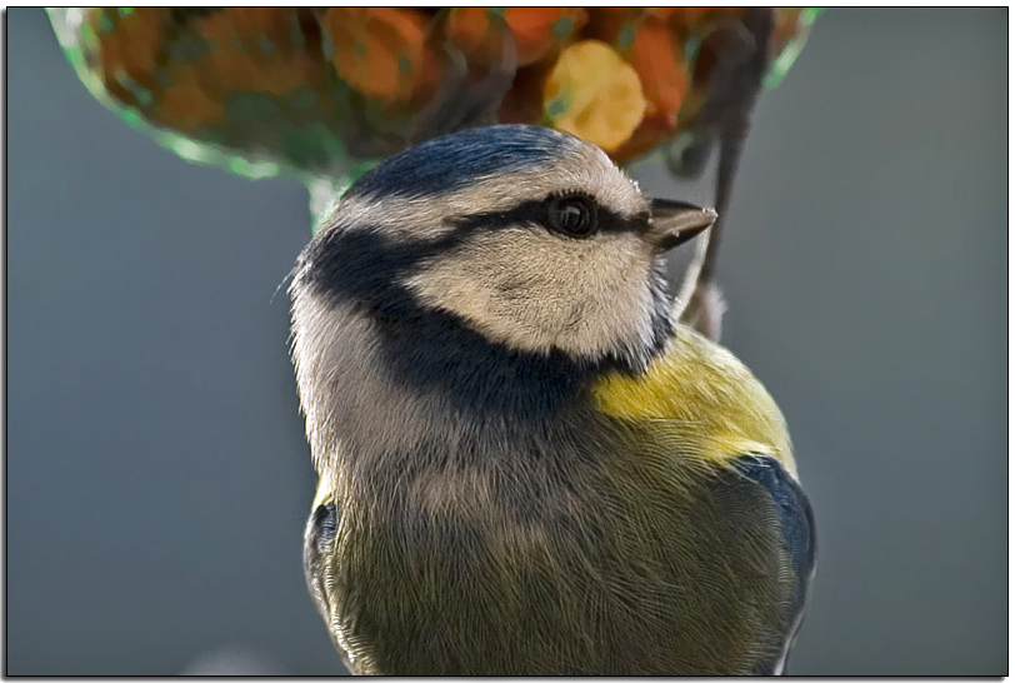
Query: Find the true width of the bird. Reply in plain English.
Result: Width-wise, the bird comes in at 4.2 centimeters.
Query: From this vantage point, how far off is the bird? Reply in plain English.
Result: The distance from the camera to the bird comes out to 11.1 centimeters.
